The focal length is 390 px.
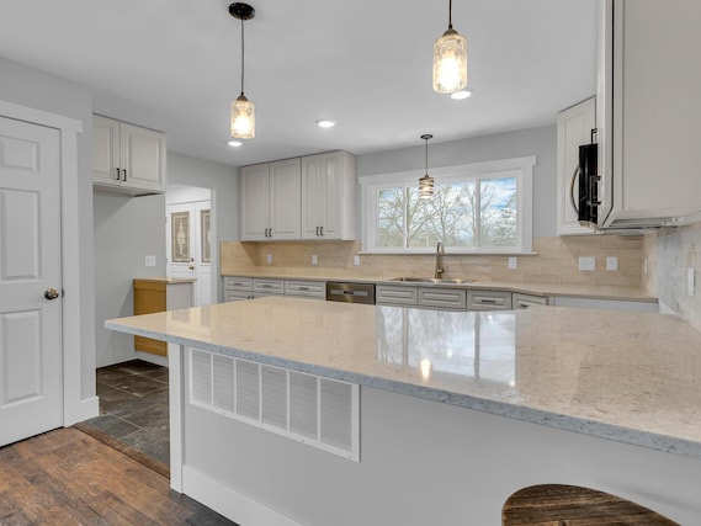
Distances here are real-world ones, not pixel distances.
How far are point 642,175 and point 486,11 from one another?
144 cm

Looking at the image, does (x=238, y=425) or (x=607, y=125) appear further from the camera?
(x=238, y=425)

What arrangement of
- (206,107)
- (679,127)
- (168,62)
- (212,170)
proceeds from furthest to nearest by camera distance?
1. (212,170)
2. (206,107)
3. (168,62)
4. (679,127)

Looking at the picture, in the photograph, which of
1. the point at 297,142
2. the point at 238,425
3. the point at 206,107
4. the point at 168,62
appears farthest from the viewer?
the point at 297,142

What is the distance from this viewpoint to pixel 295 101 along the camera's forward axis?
301 centimetres

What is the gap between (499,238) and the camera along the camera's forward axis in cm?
397

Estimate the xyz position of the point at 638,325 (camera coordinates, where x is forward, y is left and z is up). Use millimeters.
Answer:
(1555, -1128, -246)

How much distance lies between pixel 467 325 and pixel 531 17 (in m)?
1.62

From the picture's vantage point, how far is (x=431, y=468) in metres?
1.20

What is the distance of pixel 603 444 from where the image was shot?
936 mm

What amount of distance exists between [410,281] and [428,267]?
480mm

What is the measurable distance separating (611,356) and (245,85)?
2.63 metres

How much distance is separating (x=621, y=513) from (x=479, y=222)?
3.52m

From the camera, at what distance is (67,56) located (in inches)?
89.6

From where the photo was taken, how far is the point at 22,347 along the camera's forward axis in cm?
243

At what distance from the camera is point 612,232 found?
2.23 metres

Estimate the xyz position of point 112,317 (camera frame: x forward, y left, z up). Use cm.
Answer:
(396, 243, -55)

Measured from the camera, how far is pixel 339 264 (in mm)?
4904

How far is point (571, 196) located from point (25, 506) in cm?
359

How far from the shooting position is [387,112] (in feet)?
10.7

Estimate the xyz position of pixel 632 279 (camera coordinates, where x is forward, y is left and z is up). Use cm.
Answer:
(335, -238, -13)

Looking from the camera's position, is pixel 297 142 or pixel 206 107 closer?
pixel 206 107

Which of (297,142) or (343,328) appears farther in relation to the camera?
(297,142)
